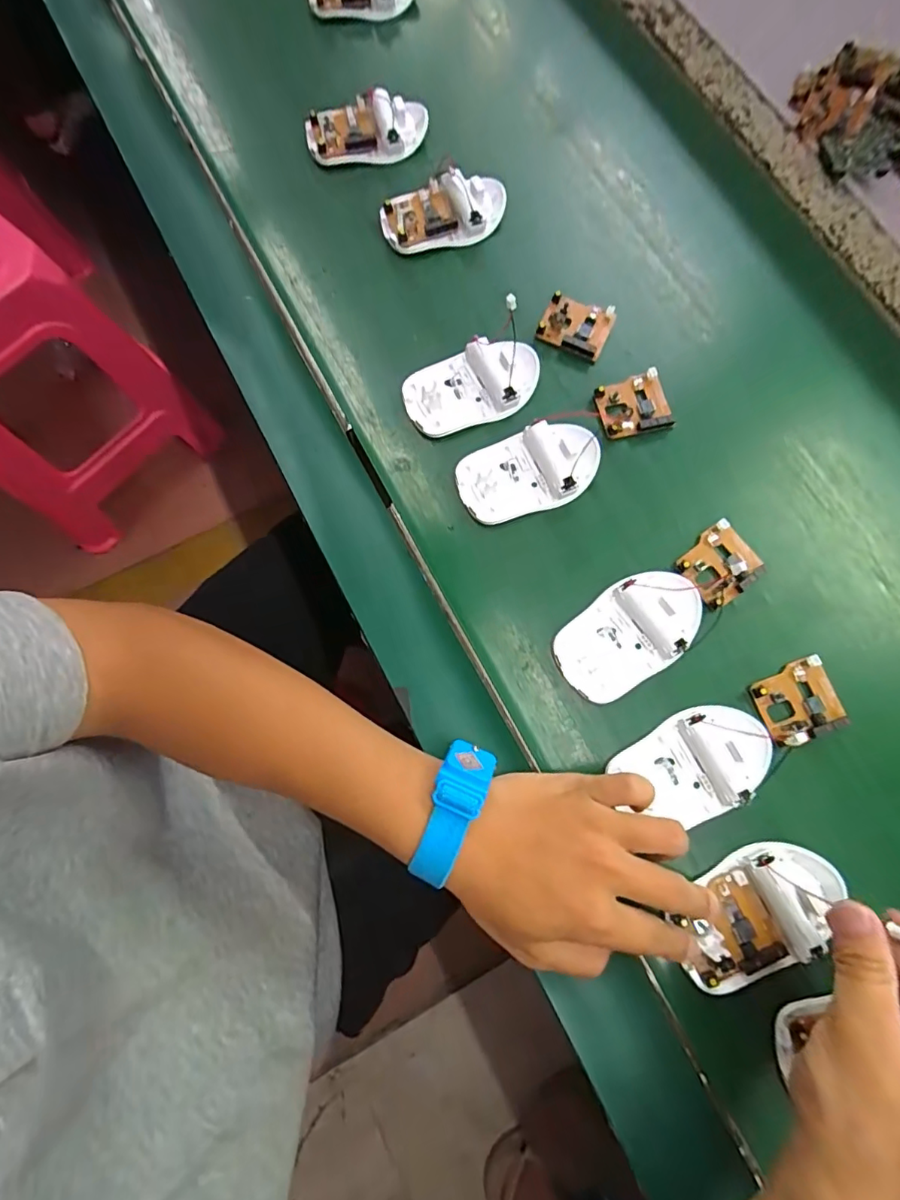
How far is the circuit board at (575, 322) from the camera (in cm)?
39.7
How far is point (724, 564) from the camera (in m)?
0.34
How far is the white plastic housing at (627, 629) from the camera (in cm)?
33.1
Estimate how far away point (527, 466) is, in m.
0.35
